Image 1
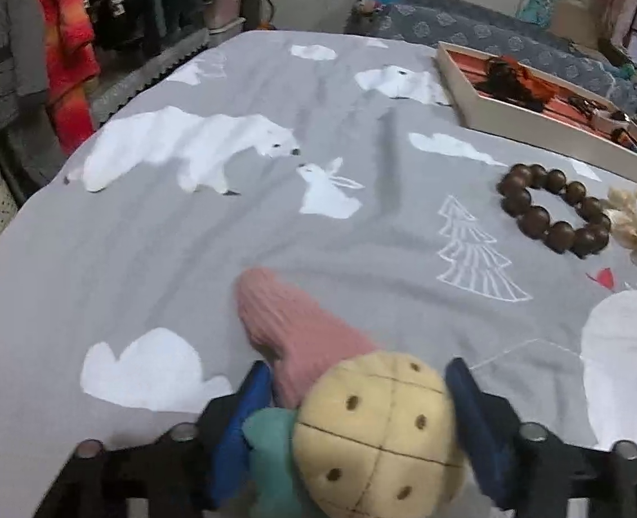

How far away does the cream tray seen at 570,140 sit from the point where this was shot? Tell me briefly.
Maybe 264 mm.
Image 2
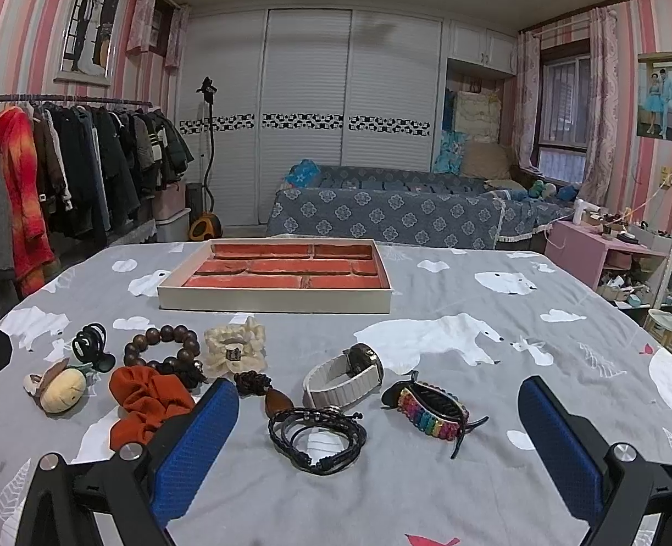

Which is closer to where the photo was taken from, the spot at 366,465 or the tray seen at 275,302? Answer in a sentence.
I'd say the spot at 366,465.
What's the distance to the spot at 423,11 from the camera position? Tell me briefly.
Maybe 2909 mm.
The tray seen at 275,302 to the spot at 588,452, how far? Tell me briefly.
Roughly 413 mm.
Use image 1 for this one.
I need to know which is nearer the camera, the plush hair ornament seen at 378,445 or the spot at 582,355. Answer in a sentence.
The plush hair ornament seen at 378,445 is in front.
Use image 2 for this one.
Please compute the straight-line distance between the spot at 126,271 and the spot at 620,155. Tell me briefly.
roughly 2927 mm
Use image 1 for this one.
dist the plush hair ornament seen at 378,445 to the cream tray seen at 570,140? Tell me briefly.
Just about 343 mm.
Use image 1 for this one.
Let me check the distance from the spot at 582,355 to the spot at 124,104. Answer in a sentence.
It comes to 1842 mm.
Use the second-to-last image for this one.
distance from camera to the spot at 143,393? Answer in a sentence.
I'd say 119 mm.
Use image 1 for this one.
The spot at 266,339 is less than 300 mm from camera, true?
yes
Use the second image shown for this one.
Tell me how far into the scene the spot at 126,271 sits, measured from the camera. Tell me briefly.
568 mm.
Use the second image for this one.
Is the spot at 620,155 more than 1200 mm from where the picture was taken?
yes
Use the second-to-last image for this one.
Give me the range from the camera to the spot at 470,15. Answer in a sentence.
It's 2309 mm away.
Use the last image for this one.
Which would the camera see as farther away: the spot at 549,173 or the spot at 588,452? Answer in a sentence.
It's the spot at 549,173.
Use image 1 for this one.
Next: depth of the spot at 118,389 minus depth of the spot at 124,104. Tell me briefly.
Around -1262 mm, I think.
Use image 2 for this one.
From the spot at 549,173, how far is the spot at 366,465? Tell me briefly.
3794 mm or so.
